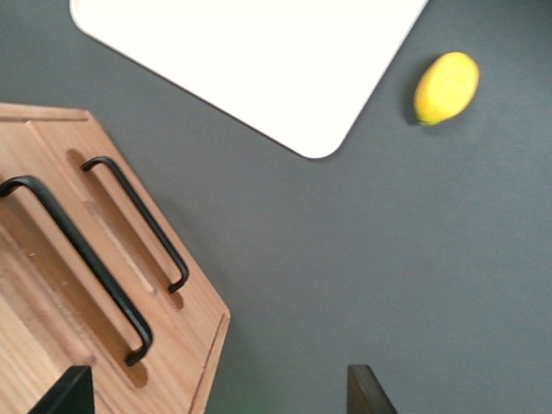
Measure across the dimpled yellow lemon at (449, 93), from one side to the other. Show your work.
Real size ≈ 6.1 cm
Opposite edges: (426, 70), (464, 108)
Size in pixels = √((464 − 426)² + (108 − 70)²) = 54 px
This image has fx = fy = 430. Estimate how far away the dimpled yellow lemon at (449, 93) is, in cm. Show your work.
Distance from the camera = focal length × real size ÷ size in pixels = 430 × 6.1 ÷ 54 = 48.6 cm
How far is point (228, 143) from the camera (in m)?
0.563
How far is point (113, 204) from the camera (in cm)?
47.2
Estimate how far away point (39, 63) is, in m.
0.563
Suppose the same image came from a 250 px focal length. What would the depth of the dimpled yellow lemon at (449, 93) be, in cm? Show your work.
Distance from the camera = focal length × real size ÷ size in pixels = 250 × 6.1 ÷ 54 = 28.2 cm
